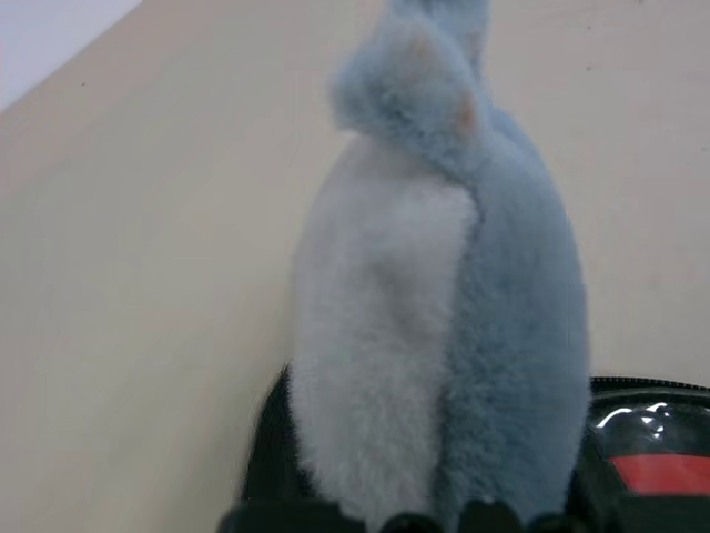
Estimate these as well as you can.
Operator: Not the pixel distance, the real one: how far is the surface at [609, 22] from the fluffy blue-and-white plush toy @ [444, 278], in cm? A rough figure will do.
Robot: ~23 cm
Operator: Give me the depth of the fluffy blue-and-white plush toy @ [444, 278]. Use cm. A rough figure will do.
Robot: ~5 cm
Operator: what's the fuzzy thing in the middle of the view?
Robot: a plush toy
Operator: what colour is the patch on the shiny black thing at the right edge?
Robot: the patch is red.
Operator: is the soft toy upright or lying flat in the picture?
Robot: it looks upright
